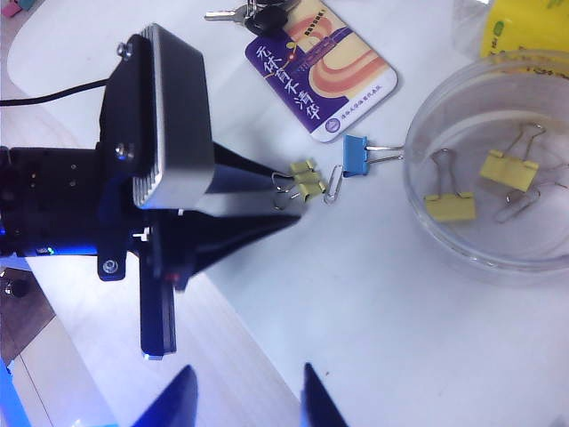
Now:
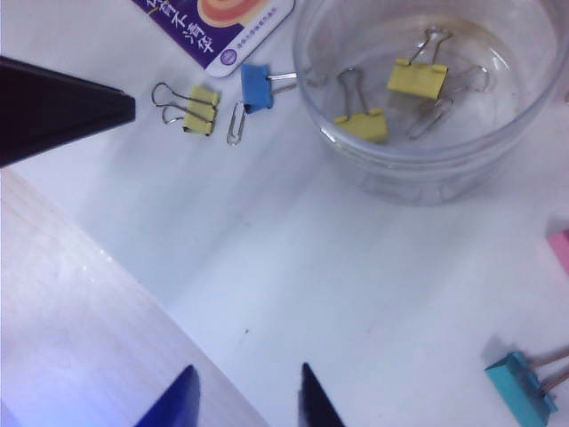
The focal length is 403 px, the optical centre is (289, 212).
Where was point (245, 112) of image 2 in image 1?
[343, 176]
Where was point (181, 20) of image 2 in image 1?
[294, 87]
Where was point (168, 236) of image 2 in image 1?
[265, 276]
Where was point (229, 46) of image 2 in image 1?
[334, 116]
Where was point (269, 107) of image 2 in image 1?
[365, 174]
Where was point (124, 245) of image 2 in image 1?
[226, 278]
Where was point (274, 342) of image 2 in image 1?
[351, 387]
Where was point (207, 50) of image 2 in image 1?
[314, 116]
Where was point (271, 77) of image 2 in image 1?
[369, 148]
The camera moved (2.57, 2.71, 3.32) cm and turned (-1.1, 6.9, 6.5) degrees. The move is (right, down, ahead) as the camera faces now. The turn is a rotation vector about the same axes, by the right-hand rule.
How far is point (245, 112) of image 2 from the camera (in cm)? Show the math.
In image 1: (343, 176)
Lens distortion: small
Corrected for the turn = (343, 176) rotated by (1.1, -6.9, -6.5) degrees = (289, 165)
Shift in y = 165 - 112 = 53 px
Pixels from centre = 165 - 212 = -47 px
Depth = (focal length · move down - pixels from centre · move ahead) / shift = (403 · 2.71 - (-47) · 3.32) / 53 = (1092.13 - (-156.04)) / 53 = 1248.17 / 53 = 23.6 cm
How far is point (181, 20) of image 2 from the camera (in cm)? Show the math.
In image 1: (294, 87)
Lens distortion: small
Corrected for the turn = (294, 87) rotated by (1.1, -6.9, -6.5) degrees = (230, 80)
Shift in y = 80 - 20 = 60 px
Pixels from centre = 80 - 212 = -132 px
Depth = (focal length · move down - pixels from centre · move ahead) / shift = (403 · 2.71 - (-132) · 3.32) / 60 = (1092.13 - (-438.24)) / 60 = 1530.37 / 60 = 25.5 cm
